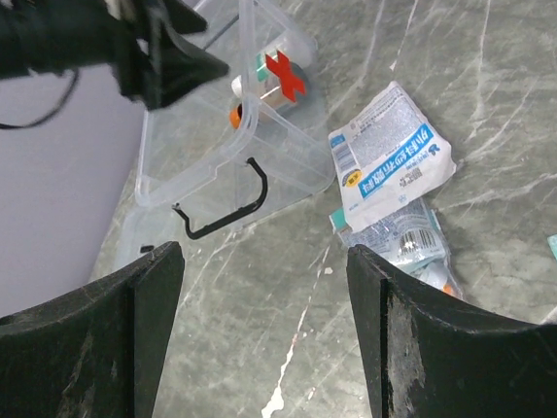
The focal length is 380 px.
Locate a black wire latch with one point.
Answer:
[224,221]

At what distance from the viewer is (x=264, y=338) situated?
1.212 feet

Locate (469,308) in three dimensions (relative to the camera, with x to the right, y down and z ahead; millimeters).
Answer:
(42, 22, 83)

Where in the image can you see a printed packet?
(389, 158)

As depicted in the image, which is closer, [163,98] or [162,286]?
[162,286]

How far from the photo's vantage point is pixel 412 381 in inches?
3.01

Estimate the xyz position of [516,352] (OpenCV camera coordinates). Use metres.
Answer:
(0.028, 0.017, 0.045)

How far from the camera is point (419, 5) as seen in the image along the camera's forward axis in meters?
0.35

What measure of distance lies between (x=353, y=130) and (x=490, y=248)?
0.15 metres

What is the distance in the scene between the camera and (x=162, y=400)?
45.4cm

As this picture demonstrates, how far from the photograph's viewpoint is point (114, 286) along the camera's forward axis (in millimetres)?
98

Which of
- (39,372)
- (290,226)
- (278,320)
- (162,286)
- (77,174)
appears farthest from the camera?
(77,174)

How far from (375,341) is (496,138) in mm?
230

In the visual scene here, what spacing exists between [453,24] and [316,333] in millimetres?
291

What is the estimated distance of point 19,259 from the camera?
0.65m

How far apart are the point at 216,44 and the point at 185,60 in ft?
0.57

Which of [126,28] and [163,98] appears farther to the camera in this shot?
[163,98]

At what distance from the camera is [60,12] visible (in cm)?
25.1

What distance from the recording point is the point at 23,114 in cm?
61.0
